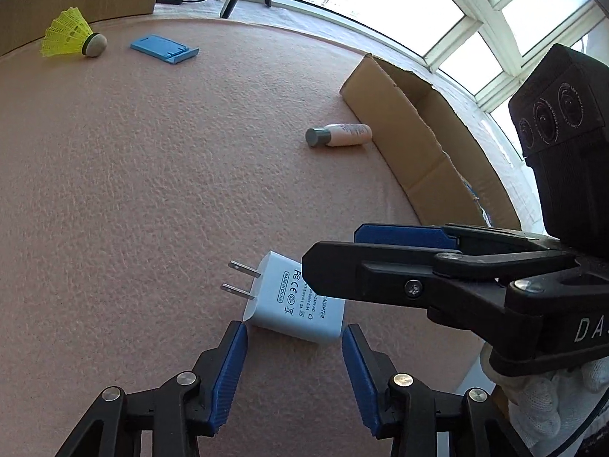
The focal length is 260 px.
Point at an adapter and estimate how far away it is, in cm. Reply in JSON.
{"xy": [282, 303], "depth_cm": 12.1}
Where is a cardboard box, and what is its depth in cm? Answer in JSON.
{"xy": [415, 126], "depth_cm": 20.0}
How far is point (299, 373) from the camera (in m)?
0.134
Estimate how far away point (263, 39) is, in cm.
26.4
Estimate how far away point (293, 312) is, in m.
0.123
